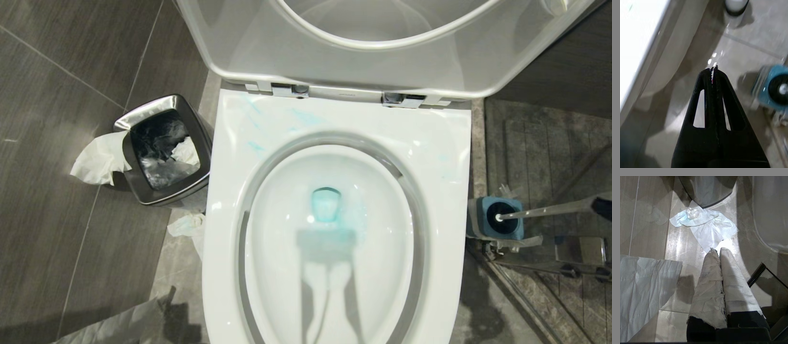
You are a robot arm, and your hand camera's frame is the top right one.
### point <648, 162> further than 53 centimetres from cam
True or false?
true

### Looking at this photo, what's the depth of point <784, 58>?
approx. 58.0 centimetres

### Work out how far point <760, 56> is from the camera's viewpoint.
approx. 59.1 centimetres

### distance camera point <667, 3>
approx. 20.2 centimetres

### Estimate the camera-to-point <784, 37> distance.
approx. 57.7 centimetres

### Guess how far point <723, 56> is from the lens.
approx. 60.3 centimetres

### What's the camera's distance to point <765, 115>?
approx. 61.1 centimetres

